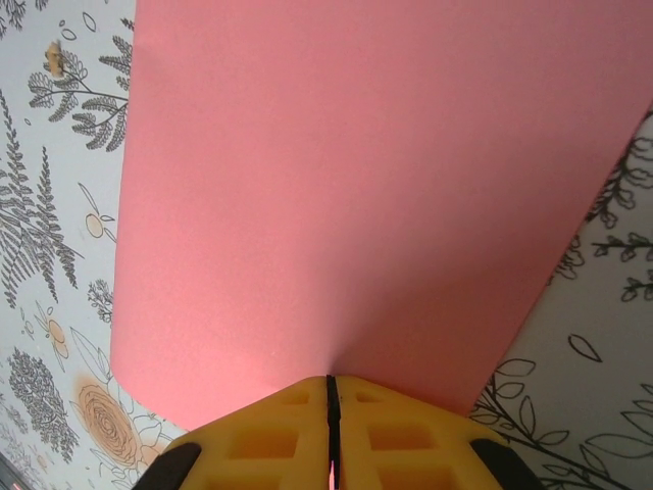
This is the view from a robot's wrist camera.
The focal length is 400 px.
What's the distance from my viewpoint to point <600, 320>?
Approx. 61 mm
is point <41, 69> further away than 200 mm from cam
No
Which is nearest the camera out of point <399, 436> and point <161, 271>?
Point <399, 436>
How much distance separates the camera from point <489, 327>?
Approx. 71 mm
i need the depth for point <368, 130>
Approx. 72 mm
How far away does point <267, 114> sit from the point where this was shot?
Approx. 81 mm
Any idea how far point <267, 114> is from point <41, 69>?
Approx. 84 mm
